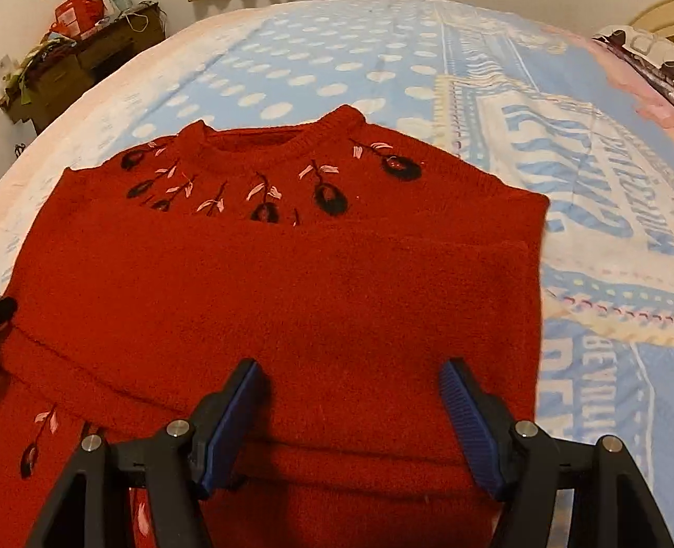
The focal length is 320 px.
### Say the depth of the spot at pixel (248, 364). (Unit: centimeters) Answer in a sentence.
I'd estimate 10.4 cm.

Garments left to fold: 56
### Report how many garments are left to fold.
56 garments

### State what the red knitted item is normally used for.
keeping the upper body warm

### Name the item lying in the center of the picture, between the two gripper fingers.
a red knit sweater

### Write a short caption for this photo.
Robot gripper folding a red sweater on a bed

